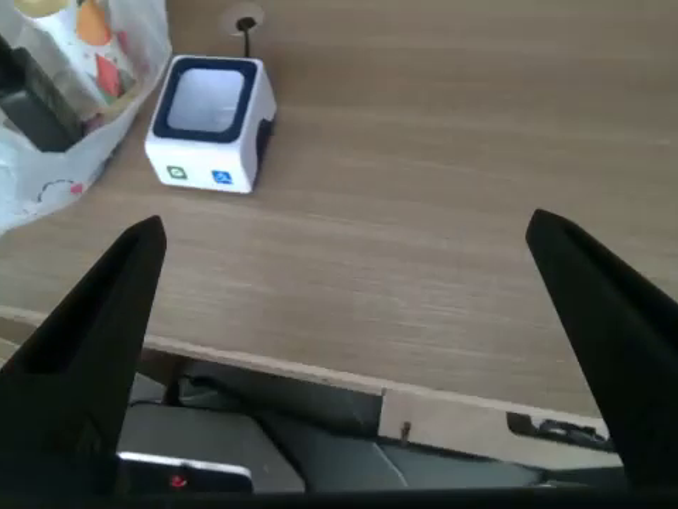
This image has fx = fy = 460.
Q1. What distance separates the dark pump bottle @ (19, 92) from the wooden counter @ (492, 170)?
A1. 0.436 m

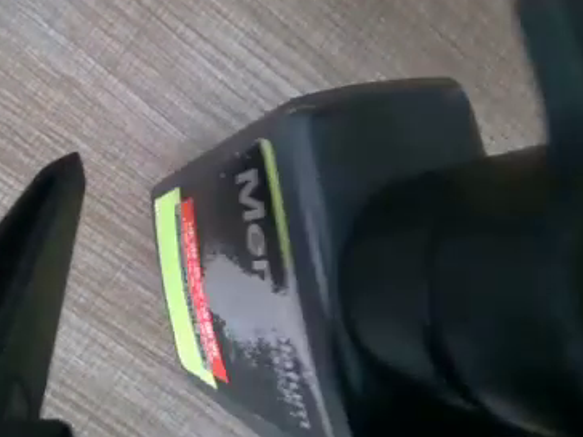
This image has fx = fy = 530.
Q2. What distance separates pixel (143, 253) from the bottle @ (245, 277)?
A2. 0.083 m

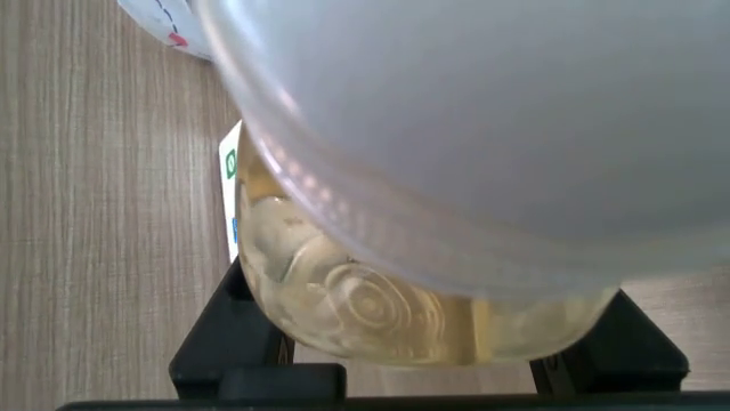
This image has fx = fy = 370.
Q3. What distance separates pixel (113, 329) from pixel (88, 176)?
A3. 0.096 m

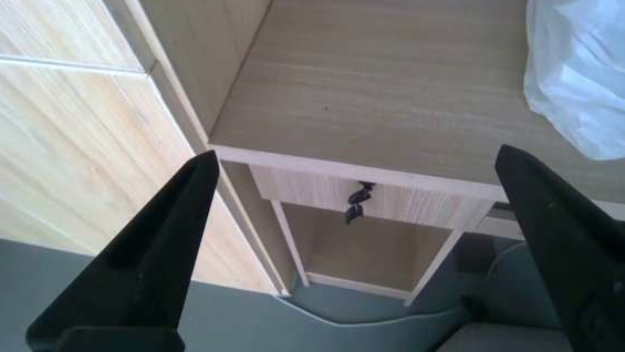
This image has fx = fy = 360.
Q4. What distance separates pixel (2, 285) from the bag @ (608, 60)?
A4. 1.513 m

